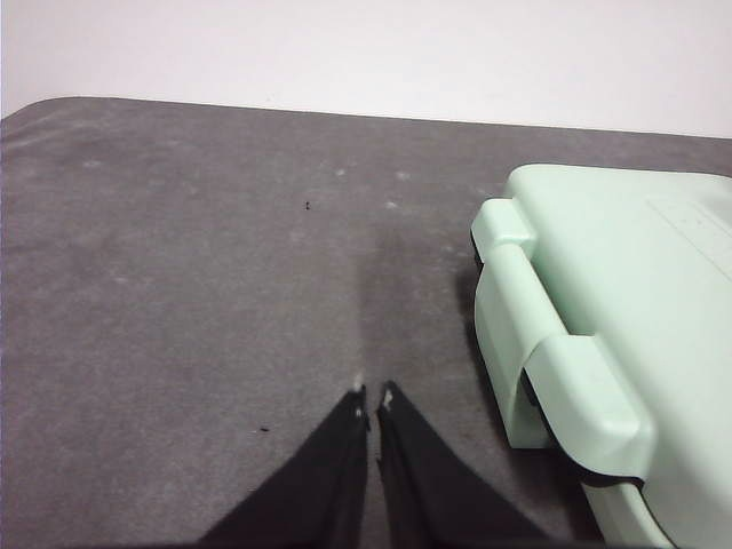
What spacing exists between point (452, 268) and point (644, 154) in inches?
15.64

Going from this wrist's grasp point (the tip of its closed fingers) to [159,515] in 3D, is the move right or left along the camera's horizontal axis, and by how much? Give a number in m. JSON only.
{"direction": "left", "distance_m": 0.088}

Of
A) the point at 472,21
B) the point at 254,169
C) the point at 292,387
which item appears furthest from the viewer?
the point at 472,21

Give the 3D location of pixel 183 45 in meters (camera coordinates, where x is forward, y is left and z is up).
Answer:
(0.622, 0.228, 0.274)

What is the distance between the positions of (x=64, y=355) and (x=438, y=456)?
0.867 feet

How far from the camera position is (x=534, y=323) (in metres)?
0.22

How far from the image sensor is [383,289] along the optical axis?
1.170 ft

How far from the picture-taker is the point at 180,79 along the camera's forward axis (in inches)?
25.34

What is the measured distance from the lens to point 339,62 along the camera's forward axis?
645 mm

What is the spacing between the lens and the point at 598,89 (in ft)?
2.25

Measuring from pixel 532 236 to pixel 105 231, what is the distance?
1.005ft

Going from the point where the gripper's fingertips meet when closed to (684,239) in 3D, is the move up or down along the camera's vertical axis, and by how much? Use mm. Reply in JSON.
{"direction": "up", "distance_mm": 47}

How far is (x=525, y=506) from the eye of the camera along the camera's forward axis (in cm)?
22.8

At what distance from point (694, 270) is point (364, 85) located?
515mm

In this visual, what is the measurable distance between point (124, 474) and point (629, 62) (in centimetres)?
71.5

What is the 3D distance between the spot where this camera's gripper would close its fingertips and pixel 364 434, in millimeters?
15

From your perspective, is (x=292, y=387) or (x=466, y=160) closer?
(x=292, y=387)

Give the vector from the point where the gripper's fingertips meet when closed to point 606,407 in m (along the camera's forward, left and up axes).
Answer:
(0.052, -0.077, -0.015)

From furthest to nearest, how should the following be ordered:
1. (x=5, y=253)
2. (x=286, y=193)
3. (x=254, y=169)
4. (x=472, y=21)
(x=472, y=21), (x=254, y=169), (x=286, y=193), (x=5, y=253)

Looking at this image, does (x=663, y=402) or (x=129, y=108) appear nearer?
(x=663, y=402)

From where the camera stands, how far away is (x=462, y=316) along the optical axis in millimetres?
339

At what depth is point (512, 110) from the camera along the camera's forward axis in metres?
0.70

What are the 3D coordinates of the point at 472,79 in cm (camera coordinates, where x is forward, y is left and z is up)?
(66.8, -12.6, 25.1)

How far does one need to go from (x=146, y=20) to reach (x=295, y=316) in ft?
1.56

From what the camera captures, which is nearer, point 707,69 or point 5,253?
point 5,253

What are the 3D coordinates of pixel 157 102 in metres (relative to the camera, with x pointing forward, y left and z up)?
(0.667, 0.278, 0.221)

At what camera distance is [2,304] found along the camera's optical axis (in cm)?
31.1
